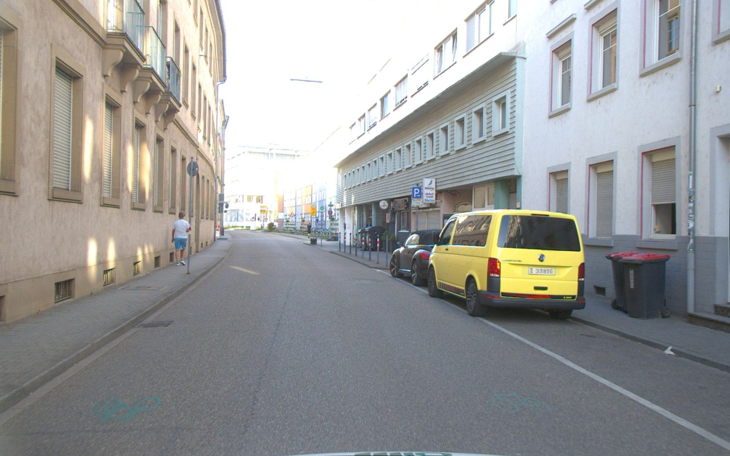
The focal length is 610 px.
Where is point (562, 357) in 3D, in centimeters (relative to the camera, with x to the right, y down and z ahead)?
(243, 160, 775)

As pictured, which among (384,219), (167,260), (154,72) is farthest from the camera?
(384,219)

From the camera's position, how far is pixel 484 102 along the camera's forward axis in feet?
68.3

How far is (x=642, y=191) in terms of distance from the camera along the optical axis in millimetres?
12089

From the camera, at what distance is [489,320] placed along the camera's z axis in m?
10.7

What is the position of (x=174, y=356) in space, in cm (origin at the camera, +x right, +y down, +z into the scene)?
(-229, 147, 715)

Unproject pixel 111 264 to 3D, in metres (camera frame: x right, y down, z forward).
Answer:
(-5.70, 0.83, 13.49)

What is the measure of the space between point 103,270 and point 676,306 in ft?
36.8

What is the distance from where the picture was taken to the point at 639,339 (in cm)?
932

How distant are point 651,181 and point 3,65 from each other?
1128 cm

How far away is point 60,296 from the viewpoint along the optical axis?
427 inches

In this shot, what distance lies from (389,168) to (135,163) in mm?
20036

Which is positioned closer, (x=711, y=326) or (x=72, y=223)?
(x=711, y=326)

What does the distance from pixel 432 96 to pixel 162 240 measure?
534 inches

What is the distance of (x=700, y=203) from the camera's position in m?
10.3

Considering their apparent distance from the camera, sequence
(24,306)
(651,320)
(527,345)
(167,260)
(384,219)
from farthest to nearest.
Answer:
(384,219) → (167,260) → (651,320) → (24,306) → (527,345)

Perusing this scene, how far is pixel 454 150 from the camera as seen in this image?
2369 cm

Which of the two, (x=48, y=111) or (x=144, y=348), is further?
(x=48, y=111)

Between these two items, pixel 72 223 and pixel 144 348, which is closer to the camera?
pixel 144 348

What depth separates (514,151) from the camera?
18.3 m

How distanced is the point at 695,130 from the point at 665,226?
2.43 meters

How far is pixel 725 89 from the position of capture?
9.77m

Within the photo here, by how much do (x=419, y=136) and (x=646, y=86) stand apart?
17.0 metres
